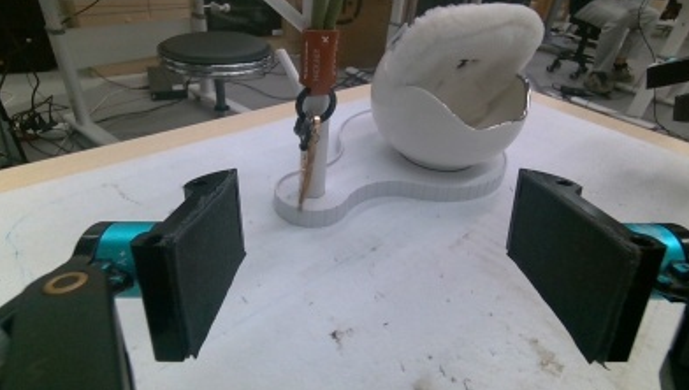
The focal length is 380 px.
farther target (the spot at pixel (614, 146), the spot at pixel (329, 86)) - the spot at pixel (614, 146)
farther target (the spot at pixel (617, 332), the spot at pixel (232, 322)) - the spot at pixel (232, 322)
farther target (the spot at pixel (389, 85), the spot at pixel (654, 160)) - the spot at pixel (654, 160)
viewer distance to the spot at pixel (485, 25) - 0.266 m
3D dist the spot at pixel (614, 146) to the spot at pixel (485, 25) - 0.301 m
